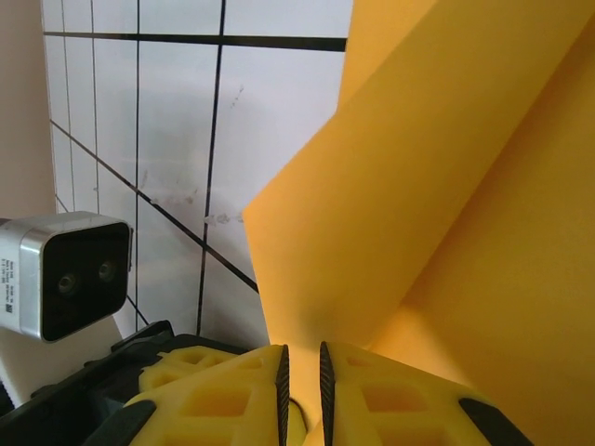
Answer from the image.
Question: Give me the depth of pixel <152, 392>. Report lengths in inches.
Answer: 2.6 in

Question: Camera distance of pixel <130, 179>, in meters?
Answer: 0.269 m

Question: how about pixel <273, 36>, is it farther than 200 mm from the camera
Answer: no

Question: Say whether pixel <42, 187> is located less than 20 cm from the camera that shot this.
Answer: no

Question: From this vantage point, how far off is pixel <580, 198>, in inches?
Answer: 2.9 in

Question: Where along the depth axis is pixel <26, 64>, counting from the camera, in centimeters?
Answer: 45.8 cm

